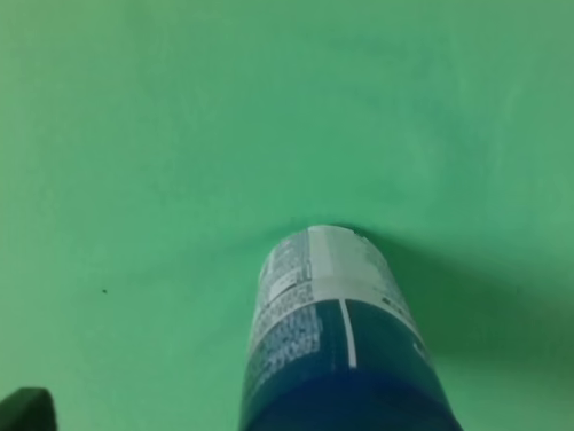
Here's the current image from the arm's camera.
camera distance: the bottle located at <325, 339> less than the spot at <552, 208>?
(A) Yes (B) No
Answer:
A
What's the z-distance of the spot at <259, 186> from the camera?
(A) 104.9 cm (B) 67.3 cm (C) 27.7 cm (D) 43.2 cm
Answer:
C
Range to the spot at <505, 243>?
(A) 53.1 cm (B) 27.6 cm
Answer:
B
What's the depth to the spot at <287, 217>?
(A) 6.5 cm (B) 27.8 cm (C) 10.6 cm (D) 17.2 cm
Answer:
B
